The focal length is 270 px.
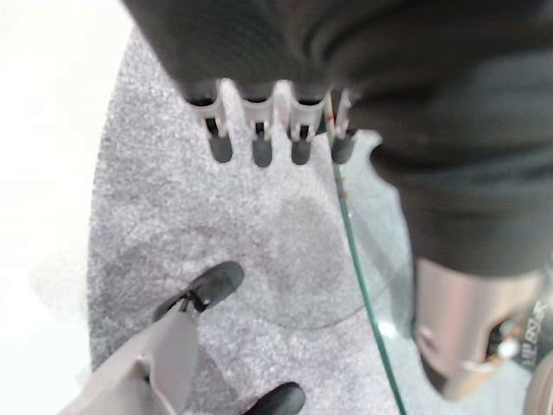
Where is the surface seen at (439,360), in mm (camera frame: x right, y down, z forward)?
(38, 33, 65)

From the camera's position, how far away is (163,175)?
0.579 m

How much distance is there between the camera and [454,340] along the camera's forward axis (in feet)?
0.194

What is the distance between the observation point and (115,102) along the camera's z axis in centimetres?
56.7

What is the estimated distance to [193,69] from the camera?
8.1 centimetres

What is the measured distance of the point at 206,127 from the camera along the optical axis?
14.1 cm

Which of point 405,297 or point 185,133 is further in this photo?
point 185,133

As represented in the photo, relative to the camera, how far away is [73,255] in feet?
1.695

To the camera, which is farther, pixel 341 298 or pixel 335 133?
pixel 341 298

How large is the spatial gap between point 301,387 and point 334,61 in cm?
68.6

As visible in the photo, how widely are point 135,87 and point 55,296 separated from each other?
17.58 inches

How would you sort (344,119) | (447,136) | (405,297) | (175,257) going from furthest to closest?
(175,257) > (405,297) > (344,119) > (447,136)

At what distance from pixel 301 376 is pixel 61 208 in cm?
60.5

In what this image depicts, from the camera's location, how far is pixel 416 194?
0.053 m

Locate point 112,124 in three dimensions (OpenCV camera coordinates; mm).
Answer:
(-349, -201, 561)

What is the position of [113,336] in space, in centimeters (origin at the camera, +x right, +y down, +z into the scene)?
(-32.2, 22.0, 52.0)

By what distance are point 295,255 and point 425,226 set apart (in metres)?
0.597

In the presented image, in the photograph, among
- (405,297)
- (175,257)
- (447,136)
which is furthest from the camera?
(175,257)

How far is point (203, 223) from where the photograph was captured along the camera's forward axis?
23.25 inches

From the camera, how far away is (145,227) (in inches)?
21.97

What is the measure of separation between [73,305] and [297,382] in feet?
1.587

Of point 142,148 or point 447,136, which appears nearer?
point 447,136

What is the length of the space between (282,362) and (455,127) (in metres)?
0.651
